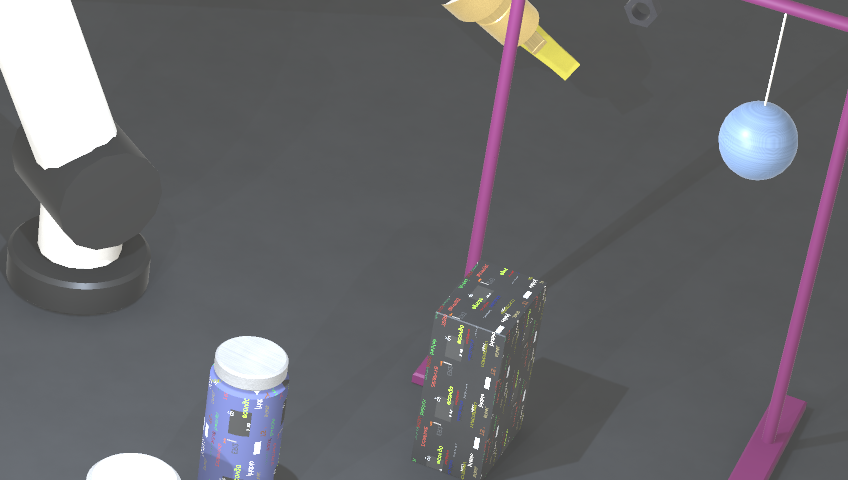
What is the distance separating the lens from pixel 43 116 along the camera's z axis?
2.46 m

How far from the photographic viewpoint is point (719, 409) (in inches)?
101.18

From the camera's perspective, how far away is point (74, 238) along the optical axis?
2511 mm

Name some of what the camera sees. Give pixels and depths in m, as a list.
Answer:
- ball (758, 140): 2.350 m
- nut (640, 17): 2.364 m

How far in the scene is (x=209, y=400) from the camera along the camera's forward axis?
2.29 m

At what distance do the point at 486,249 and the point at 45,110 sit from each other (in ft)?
1.65

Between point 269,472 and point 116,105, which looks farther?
point 116,105

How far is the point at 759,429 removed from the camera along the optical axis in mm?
2531

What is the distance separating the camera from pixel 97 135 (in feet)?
8.16

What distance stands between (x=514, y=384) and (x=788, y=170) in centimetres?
64.4

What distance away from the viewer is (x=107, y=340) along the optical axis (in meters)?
2.53

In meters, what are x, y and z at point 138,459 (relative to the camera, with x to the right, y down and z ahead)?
(-0.223, 0.171, 2.209)

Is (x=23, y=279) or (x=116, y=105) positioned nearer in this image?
(x=23, y=279)

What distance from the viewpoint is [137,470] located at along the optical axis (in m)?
2.20

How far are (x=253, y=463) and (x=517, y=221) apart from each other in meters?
0.59

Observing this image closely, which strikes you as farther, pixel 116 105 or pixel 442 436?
pixel 116 105

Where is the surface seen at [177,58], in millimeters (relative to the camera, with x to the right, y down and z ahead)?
(-260, -191, 2983)

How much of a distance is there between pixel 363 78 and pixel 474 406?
697mm
